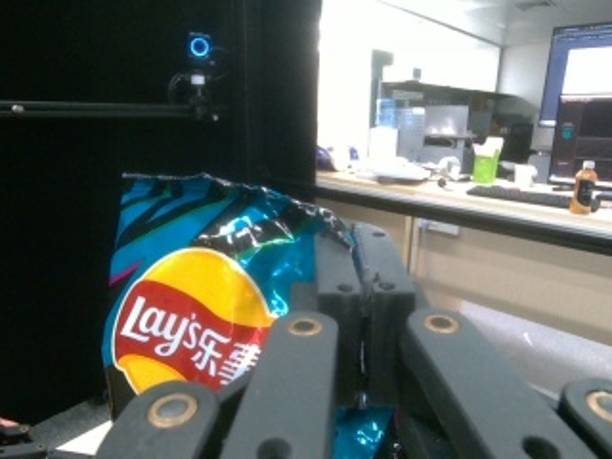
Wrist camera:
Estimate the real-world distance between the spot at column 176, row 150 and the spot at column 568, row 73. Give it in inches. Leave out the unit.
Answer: 112.5
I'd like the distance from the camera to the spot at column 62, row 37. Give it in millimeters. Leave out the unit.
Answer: 1081
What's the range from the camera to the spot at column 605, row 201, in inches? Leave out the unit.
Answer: 58.9
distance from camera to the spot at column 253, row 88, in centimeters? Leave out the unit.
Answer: 139.2
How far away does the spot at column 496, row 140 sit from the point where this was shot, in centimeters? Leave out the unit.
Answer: 177.6
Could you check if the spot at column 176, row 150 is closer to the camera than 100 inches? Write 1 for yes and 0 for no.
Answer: 1
